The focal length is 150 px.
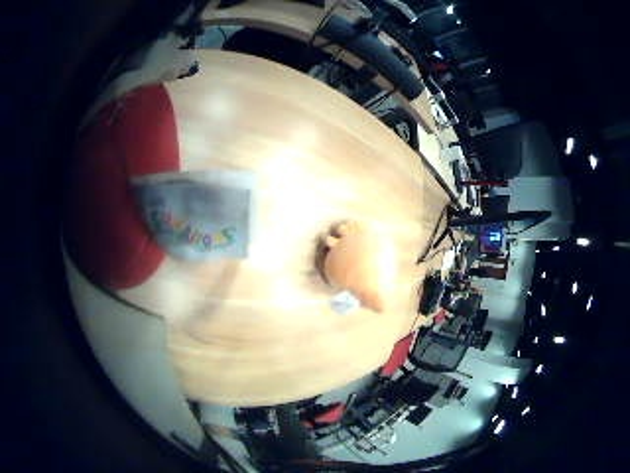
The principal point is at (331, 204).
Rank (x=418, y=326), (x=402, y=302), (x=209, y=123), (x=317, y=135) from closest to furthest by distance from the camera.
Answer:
(x=209, y=123) < (x=317, y=135) < (x=402, y=302) < (x=418, y=326)

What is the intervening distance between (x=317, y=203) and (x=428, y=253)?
0.520m

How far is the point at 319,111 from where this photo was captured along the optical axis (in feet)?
0.804

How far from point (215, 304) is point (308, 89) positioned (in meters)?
0.403

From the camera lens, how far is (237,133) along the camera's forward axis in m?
0.175

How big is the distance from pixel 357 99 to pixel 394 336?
41.79 inches

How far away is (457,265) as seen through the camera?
82.0 centimetres

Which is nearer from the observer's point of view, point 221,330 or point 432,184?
point 221,330

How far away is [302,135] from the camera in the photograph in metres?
0.228

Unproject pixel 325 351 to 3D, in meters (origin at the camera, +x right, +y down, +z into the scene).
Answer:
(-0.005, 0.288, 0.244)

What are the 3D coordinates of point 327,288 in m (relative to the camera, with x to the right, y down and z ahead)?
(-0.001, 0.129, 0.249)

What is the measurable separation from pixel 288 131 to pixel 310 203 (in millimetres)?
127

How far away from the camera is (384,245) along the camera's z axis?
19.4cm

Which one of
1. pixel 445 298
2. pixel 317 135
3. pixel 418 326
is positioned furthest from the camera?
pixel 445 298

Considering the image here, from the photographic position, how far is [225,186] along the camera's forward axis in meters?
0.170

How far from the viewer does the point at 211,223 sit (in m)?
0.159

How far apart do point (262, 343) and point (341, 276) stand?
0.186 m

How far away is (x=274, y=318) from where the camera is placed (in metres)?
0.199

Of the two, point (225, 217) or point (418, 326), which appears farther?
point (418, 326)

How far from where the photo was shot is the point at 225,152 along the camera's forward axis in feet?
0.554

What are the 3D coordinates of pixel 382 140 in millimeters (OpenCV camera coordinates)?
(140, -194, 336)

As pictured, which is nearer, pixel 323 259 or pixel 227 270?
pixel 227 270

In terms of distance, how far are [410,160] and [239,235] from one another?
1.584 ft
